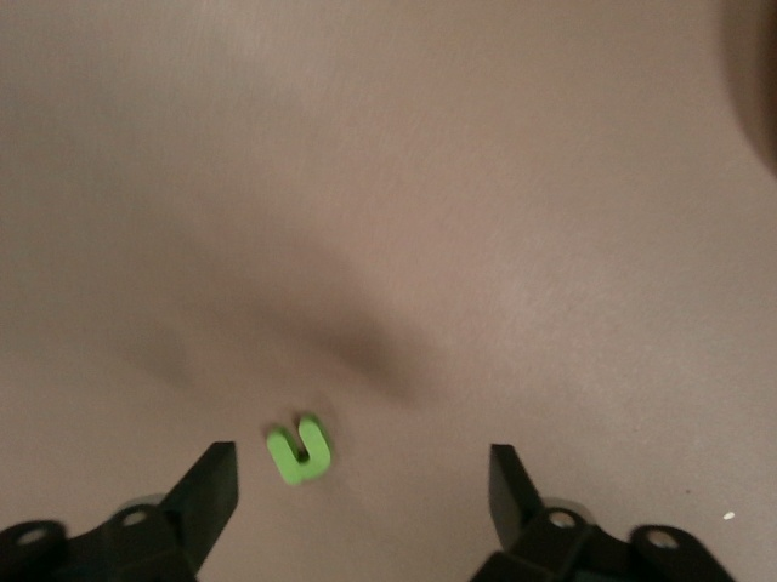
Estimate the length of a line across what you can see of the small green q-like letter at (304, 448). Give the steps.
True span: about 2.4 cm
Edges: (274, 461), (327, 440)
Span in pixels = sqrt((327 - 274)^2 + (461 - 440)^2) = 57 px
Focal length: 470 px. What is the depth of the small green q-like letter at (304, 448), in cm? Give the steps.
Depth = focal length * true span / span in pixels = 470 * 2.4 / 57 = 19.8 cm
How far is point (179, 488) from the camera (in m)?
0.121
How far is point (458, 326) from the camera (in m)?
0.197
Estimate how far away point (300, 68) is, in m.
0.177
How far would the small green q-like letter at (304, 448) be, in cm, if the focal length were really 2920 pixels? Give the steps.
Depth = focal length * true span / span in pixels = 2920 * 2.4 / 57 = 122.9 cm
